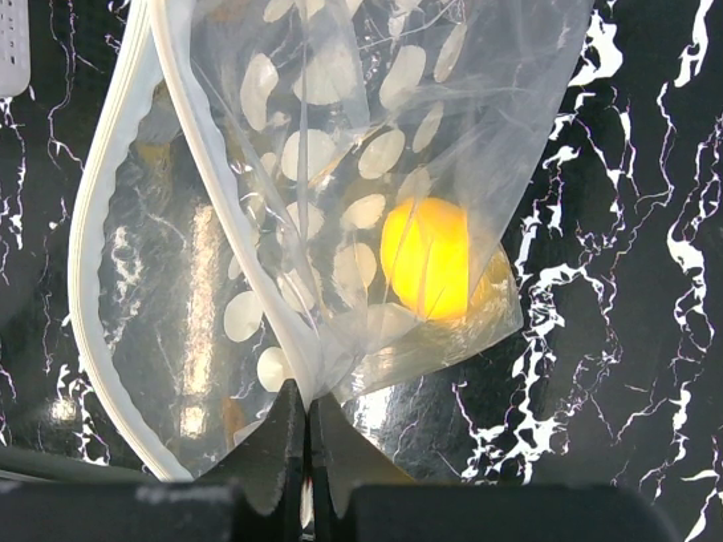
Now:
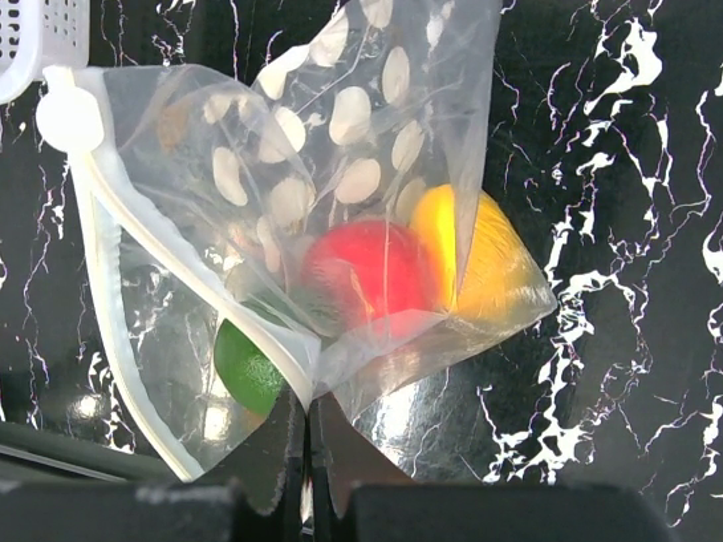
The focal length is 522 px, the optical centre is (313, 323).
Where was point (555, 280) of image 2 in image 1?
[525, 275]
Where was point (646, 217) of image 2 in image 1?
[612, 209]
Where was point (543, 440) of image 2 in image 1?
[519, 433]
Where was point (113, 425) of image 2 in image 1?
[85, 438]
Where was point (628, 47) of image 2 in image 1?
[589, 39]
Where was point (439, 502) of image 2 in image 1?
on the gripper
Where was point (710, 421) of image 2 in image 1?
[678, 407]
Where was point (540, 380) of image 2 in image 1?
[514, 374]
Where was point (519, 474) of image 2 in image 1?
[496, 468]
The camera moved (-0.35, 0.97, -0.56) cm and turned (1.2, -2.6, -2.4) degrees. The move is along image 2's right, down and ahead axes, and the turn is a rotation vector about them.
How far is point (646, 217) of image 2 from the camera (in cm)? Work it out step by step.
Match in image 1: (612, 209)
Lens distortion: small
Without the rotation = (612, 209) rotated by (-1.2, 2.6, 2.4) degrees = (647, 231)
Parallax in y = 231 - 217 = 14 px
Pixels from centre = 231 - 323 = -92 px
Depth = (focal length · move down - pixels from centre · move ahead) / parallax = (522 · 0.97 - (-92) · (-0.56)) / 14 = (506.34 - 51.52) / 14 = 454.82 / 14 = 32.5 cm
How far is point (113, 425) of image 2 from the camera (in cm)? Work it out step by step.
Match in image 1: (85, 438)
Lens distortion: small
Without the rotation = (85, 438) rotated by (-1.2, 2.6, 2.4) degrees = (107, 438)
Parallax in y = 438 - 425 = 13 px
Pixels from centre = 438 - 323 = 115 px
Depth = (focal length · move down - pixels from centre · move ahead) / parallax = (522 · 0.97 - 115 · (-0.56)) / 13 = (506.34 - (-64.4)) / 13 = 570.74 / 13 = 43.9 cm
